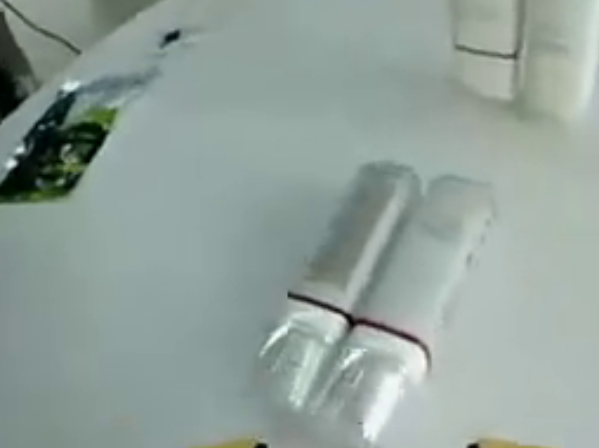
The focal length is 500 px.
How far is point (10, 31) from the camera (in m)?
1.397
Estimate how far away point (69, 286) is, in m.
0.241
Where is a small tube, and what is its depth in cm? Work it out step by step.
Pixel: (387, 189)
Edges: (307, 267), (360, 295)
Span in pixels = √((360 − 307)² + (295 − 267)²) = 60 px
True span ≈ 2.4 cm
Depth = focal length × true span / span in pixels = 500 × 2.4 / 60 = 20.0 cm
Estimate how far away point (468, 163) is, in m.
0.262
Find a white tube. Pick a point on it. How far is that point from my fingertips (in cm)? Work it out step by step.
Where the fingertips would meet: pixel (408, 431), depth ≈ 12.8 cm
White tube: pixel (402, 314), depth ≈ 17.4 cm
Forward = object depth − fingertip depth = 17.4 − 12.8 = 4.6 cm
Right of the fingertips ≈ 0.1 cm
Down from the fingertips ≈ -2.5 cm
Distance = √(forward² + right² + down²) = √(4.6² + 0.1² + (-2.5)²) = 5.2 cm
